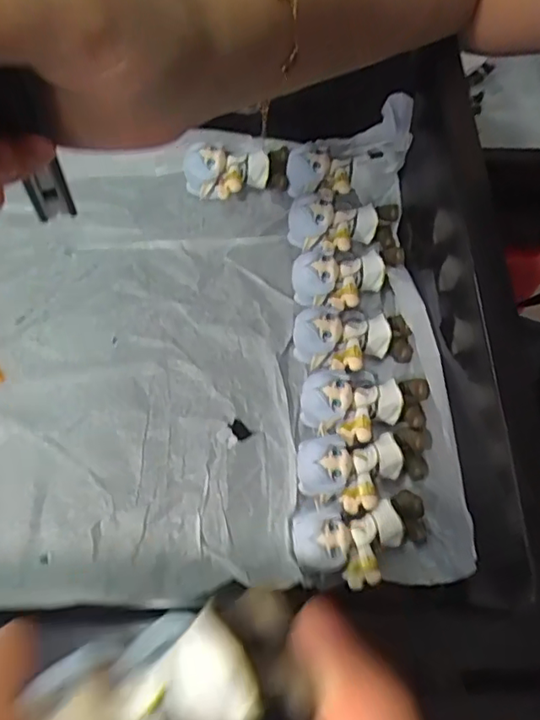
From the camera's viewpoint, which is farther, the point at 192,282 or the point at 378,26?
the point at 192,282

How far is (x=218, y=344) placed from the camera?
0.321 m

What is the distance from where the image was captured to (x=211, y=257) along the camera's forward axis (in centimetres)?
34.0

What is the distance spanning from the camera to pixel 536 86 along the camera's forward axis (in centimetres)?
66.2

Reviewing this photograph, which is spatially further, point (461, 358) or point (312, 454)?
point (461, 358)

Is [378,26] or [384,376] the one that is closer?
[378,26]

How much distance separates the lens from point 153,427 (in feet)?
0.985

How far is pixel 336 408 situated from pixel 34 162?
176 mm

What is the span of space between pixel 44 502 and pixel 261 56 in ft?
0.740

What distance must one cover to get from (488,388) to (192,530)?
0.535ft

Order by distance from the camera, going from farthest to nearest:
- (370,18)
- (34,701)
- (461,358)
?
(461,358) → (370,18) → (34,701)

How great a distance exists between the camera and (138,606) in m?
0.265

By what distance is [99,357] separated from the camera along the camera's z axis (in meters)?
0.316

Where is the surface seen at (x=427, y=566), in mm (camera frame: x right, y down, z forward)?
(75, 98, 273)

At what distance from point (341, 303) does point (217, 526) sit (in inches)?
5.29

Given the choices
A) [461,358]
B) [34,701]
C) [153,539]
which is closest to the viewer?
[34,701]

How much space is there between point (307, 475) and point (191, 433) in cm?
6.6

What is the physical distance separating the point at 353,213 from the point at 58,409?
196mm

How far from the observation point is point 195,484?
288mm

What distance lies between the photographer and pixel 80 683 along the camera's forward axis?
11.2 centimetres

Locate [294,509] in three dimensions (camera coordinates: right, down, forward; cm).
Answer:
(1.2, 7.4, 28.4)

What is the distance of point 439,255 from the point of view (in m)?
0.331

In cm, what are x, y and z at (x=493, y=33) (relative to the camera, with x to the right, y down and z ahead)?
(11.1, -16.2, 28.4)
